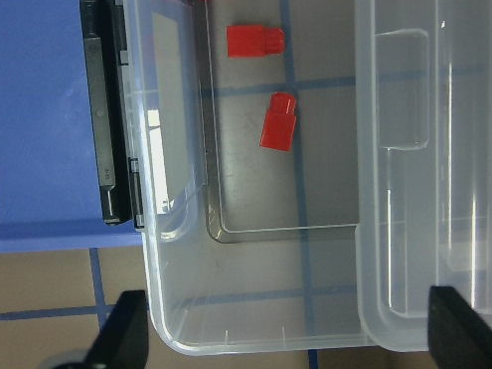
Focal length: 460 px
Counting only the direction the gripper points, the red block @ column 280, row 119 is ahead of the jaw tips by 12.4 in.
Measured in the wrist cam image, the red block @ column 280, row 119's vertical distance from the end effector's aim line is 1.4 in up.
